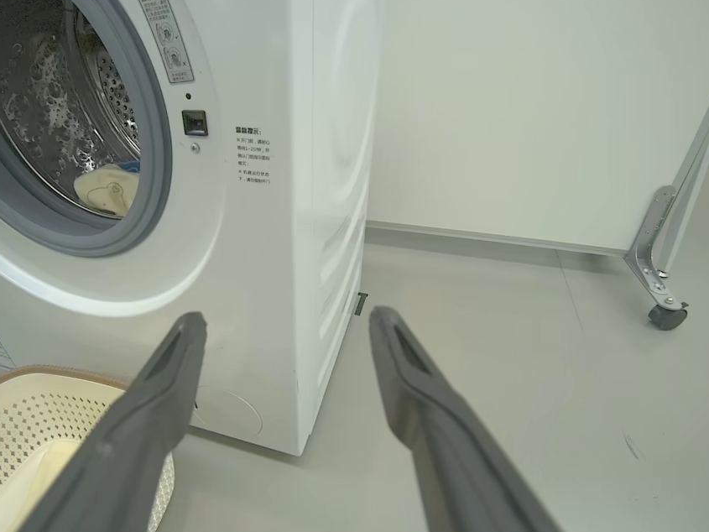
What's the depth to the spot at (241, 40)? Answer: 28.3 centimeters
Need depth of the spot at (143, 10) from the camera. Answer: 30.0 centimeters
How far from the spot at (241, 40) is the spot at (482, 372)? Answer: 64.5 centimeters
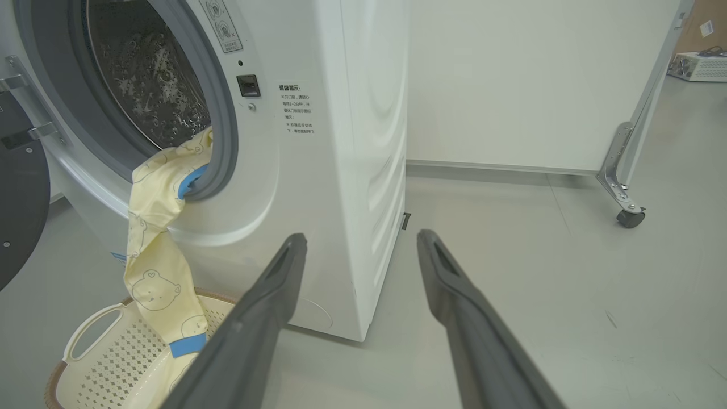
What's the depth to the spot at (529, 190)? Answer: 84.8 centimeters
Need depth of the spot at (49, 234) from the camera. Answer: 89.4 centimeters
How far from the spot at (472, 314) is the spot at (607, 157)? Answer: 99.3 centimeters
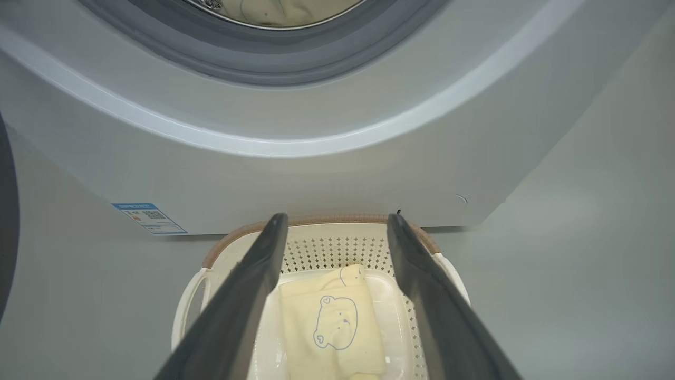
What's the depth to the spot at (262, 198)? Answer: 35.2 centimeters
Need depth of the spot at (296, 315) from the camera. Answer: 35.2 centimeters
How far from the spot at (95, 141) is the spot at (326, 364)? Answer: 36.8 centimeters
